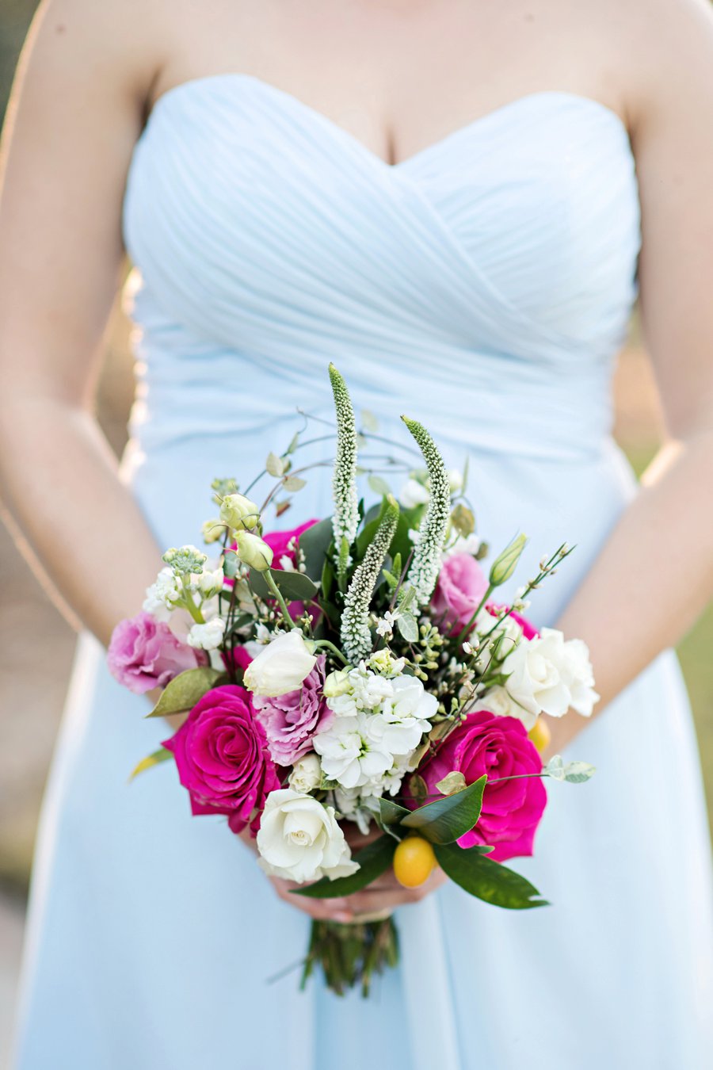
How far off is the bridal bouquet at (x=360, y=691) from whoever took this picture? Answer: Roughly 856 millimetres.
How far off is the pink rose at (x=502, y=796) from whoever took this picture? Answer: Roughly 908 millimetres.
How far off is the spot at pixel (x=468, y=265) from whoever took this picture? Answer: Roughly 1113 millimetres.
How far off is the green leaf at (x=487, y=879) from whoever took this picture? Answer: Roughly 929 millimetres.
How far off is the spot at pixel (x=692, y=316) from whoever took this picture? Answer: Roughly 1124 millimetres.
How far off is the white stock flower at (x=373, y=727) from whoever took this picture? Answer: Roughly 863 millimetres.
